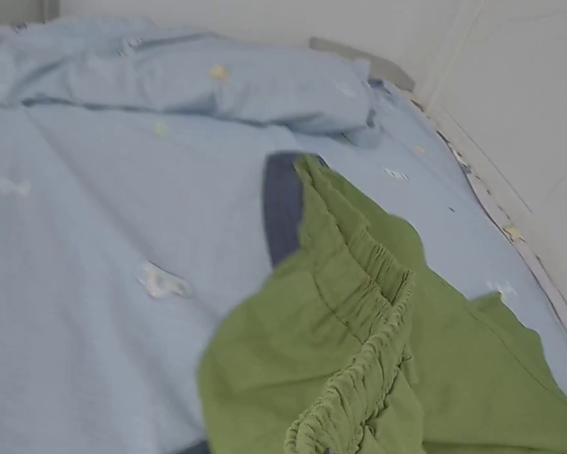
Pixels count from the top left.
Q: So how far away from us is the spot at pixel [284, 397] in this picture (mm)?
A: Approx. 182 millimetres
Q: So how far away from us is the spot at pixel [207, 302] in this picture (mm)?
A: Approx. 271 millimetres
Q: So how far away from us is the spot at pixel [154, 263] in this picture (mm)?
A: Approx. 288 millimetres
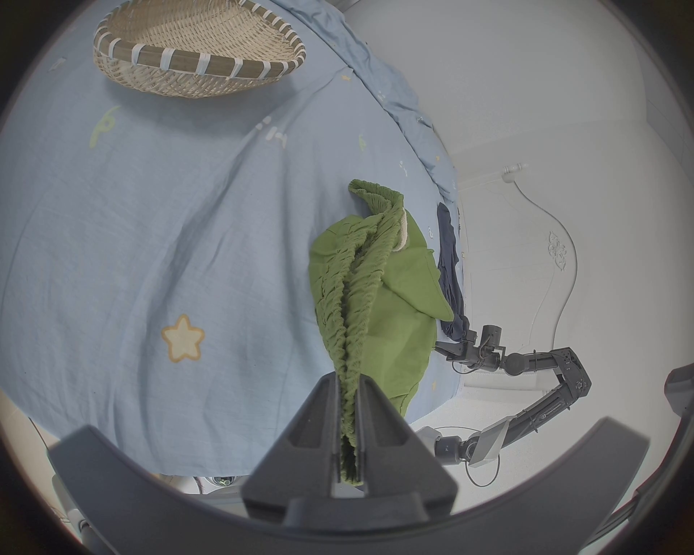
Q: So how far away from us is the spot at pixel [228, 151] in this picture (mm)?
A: Approx. 151 millimetres
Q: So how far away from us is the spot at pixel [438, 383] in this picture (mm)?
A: Approx. 529 millimetres
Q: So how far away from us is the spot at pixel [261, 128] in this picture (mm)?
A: Approx. 176 millimetres
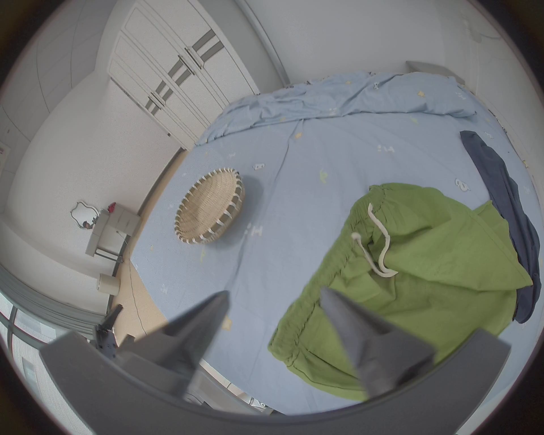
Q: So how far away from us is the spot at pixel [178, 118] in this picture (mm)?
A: Approx. 1366 millimetres
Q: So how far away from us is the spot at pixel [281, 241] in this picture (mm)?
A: Approx. 334 millimetres
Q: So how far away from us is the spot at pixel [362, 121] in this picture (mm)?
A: Approx. 400 millimetres
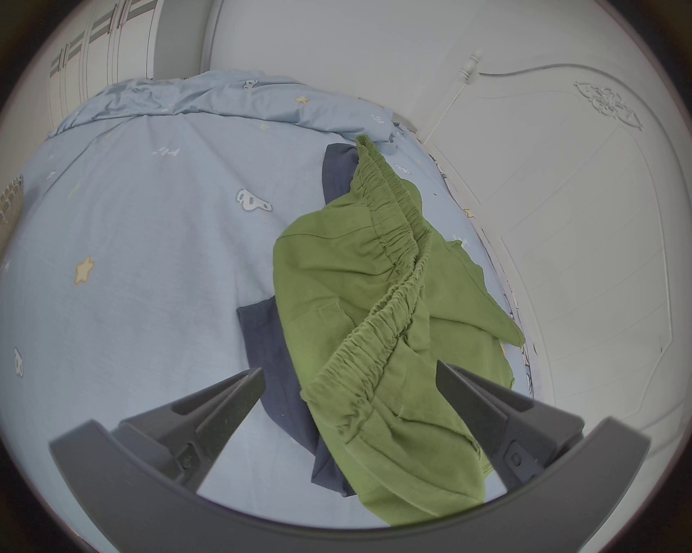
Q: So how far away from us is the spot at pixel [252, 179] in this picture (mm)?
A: Approx. 240 millimetres
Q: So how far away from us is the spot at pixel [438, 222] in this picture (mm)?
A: Approx. 378 millimetres
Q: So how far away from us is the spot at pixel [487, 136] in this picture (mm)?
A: Approx. 432 millimetres
